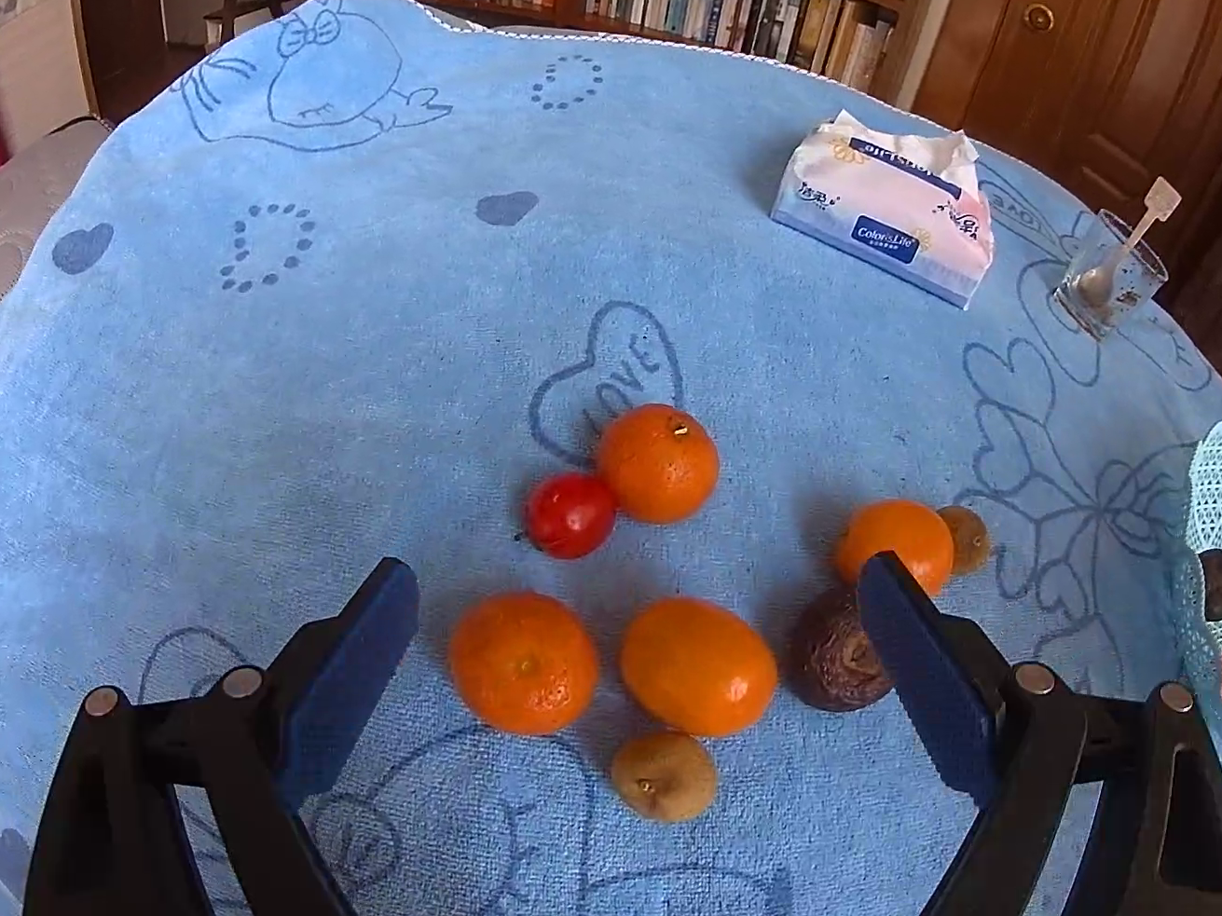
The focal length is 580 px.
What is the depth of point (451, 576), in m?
0.165
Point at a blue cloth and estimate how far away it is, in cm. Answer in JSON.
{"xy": [365, 279], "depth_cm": 23.3}
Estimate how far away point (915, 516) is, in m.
0.170
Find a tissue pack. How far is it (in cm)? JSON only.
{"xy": [899, 203], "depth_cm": 27.5}
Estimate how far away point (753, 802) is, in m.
0.134
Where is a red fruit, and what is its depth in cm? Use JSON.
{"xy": [573, 510], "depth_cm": 16.6}
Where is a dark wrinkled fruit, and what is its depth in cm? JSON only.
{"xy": [837, 670], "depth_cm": 14.7}
